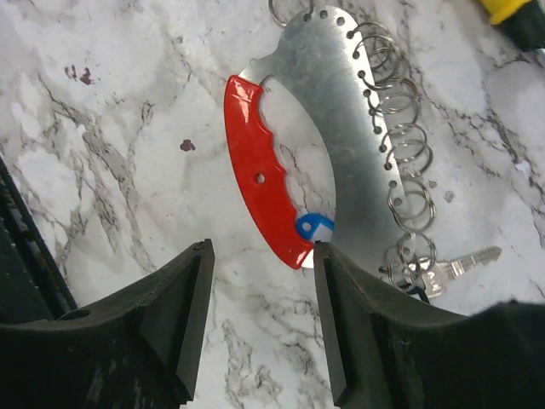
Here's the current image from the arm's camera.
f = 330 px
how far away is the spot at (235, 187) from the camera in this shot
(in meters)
0.206
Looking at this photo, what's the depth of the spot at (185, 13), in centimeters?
18.7
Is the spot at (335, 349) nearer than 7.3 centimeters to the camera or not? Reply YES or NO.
NO
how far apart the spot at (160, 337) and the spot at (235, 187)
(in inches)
5.2
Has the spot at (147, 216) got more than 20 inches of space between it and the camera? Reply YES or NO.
NO
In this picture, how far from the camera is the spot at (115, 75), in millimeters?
205
